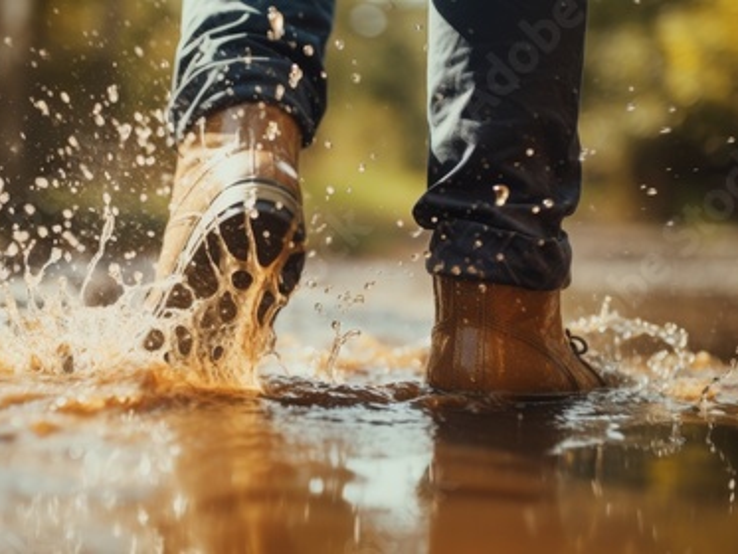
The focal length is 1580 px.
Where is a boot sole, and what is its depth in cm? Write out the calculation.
Location: (234, 270)
Edge pixels: (169, 361), (285, 188)
Apparent size = √((285 − 169)² + (361 − 188)²) = 208 px
Actual size ≈ 17.0 cm
Distance = focal length × actual size ÷ apparent size = 1580 × 17.0 ÷ 208 = 129.1 cm
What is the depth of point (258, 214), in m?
1.261
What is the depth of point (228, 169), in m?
1.310
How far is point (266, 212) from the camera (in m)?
1.260
